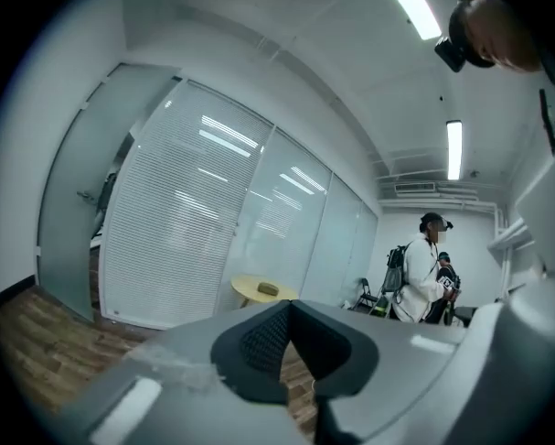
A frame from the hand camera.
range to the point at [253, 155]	137.8 centimetres
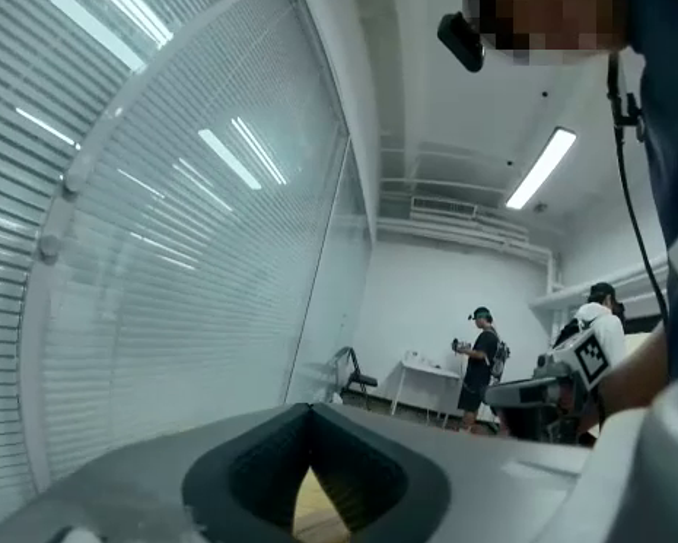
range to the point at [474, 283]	333.9 centimetres
